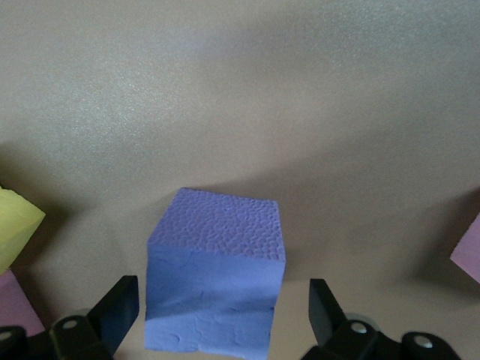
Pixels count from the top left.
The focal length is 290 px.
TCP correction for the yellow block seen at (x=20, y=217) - Left by 12.1 centimetres, up by 4.1 centimetres.
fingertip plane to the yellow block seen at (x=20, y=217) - 0.9 centimetres.
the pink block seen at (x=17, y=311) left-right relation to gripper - Left.
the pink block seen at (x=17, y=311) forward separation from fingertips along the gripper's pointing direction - 3.6 centimetres.
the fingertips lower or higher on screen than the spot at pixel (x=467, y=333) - Higher.
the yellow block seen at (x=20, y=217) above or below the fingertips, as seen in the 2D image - Above.
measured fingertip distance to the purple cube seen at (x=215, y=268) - 5.0 centimetres.
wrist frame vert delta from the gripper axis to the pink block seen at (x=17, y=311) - Down by 3.2 centimetres.
